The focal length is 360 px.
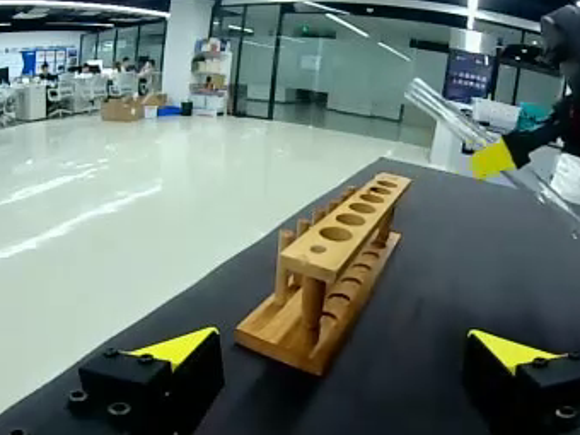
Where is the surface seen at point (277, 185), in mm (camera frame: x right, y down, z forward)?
(-123, -302, 3372)

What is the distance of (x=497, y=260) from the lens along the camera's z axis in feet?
1.33

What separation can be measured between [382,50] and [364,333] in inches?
238.80

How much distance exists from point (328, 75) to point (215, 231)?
14.419ft

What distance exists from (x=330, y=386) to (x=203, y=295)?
138 millimetres

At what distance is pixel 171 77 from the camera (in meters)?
6.39

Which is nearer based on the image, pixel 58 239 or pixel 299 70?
pixel 58 239

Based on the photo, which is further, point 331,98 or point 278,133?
point 331,98

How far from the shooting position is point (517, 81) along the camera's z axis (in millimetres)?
4376

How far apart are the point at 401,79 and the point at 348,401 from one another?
237.80 inches

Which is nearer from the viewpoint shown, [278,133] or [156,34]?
[278,133]

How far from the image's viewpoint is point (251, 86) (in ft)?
20.55

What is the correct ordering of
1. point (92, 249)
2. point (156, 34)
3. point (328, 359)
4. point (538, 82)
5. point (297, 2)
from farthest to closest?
point (156, 34) > point (297, 2) > point (538, 82) > point (92, 249) > point (328, 359)

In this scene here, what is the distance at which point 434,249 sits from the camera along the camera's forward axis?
0.42 m

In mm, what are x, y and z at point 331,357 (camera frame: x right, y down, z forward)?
(27, 100, 242)

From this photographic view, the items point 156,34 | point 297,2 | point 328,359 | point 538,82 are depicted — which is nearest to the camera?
point 328,359

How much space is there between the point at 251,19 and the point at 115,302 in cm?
598.3

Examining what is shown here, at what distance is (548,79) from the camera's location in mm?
4245

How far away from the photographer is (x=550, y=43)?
206mm

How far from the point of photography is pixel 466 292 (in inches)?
13.01

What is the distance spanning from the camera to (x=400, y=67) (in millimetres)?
5396

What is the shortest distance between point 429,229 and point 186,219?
7.325ft

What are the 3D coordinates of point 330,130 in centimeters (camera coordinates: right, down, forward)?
(62.8, -140.9, 568.1)
